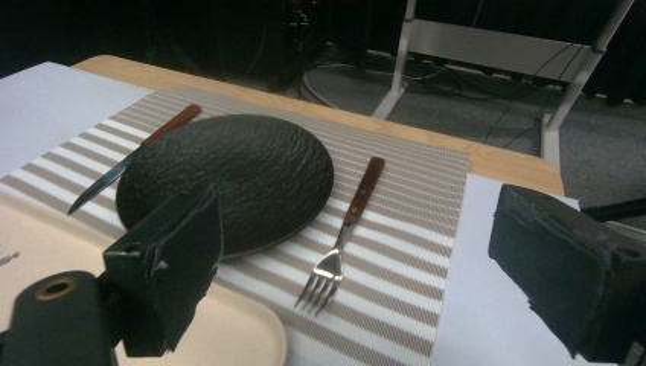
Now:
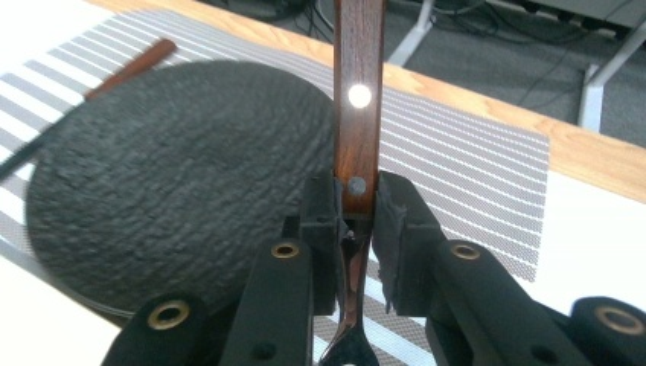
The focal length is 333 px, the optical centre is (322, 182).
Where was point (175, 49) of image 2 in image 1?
[201, 111]
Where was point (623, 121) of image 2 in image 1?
[580, 159]
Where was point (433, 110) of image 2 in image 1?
[387, 141]
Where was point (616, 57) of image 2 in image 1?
[562, 105]
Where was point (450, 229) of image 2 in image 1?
[398, 211]
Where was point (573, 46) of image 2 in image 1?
[528, 99]
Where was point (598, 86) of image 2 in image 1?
[553, 130]
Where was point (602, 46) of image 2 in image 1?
[553, 98]
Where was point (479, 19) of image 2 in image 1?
[444, 82]
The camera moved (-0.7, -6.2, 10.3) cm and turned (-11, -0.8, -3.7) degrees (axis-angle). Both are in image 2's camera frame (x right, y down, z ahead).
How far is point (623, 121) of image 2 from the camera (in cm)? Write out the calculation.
Match in image 1: (580, 159)
Lens distortion: small
Corrected for the turn = (580, 159) rotated by (11, 0.8, 3.7) degrees = (598, 110)
Disparity in x = 598 - 623 = -25 px
Pixels from centre = 598 - 322 = 276 px
Depth = (focal length * move right - pixels from centre * move ahead) / disparity = (333 * (-0.7) - 276 * 10.3) / (-25) = (-233.1 - 2842.8) / (-25) = -3075.9 / (-25) = 123.0 cm
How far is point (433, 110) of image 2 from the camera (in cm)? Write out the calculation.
Match in image 1: (387, 141)
Lens distortion: small
Corrected for the turn = (387, 141) rotated by (11, 0.8, 3.7) degrees = (399, 78)
Disparity in x = 399 - 433 = -34 px
Pixels from centre = 399 - 322 = 77 px
Depth = (focal length * move right - pixels from centre * move ahead) / disparity = (333 * (-0.7) - 77 * 10.3) / (-34) = (-233.1 - 793.1) / (-34) = -1026.2 / (-34) = 30.2 cm
